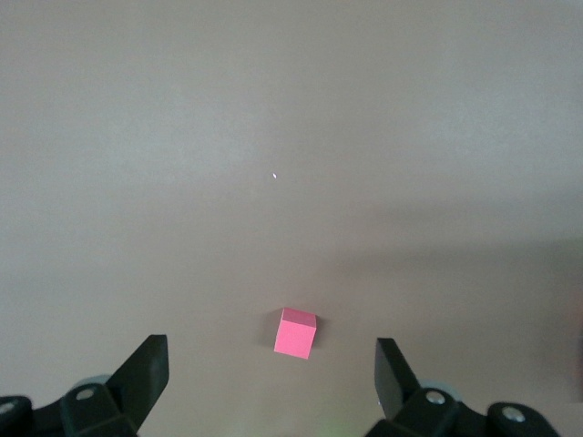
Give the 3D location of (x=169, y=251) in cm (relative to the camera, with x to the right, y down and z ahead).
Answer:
(-22.5, 5.3, 63.7)

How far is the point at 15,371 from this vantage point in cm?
67.1

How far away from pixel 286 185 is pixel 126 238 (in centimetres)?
30.5

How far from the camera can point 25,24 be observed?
0.585 metres

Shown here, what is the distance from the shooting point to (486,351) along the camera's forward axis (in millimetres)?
660

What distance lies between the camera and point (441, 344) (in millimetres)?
659

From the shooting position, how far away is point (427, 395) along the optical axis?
0.352 feet

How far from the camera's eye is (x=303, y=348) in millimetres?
602

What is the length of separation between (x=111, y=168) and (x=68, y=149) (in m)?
0.081

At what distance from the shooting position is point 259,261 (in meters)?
0.638

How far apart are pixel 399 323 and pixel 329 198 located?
26.7 cm

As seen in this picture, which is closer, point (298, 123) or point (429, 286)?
point (298, 123)

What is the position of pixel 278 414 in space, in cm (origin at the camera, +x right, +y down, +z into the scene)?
(-3.1, 37.3, 68.1)

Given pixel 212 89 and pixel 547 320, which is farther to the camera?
pixel 547 320

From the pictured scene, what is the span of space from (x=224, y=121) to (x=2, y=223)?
444mm

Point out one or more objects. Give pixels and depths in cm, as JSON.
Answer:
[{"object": "red cube", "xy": [296, 332], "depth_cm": 59.8}]

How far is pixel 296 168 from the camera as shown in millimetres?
614
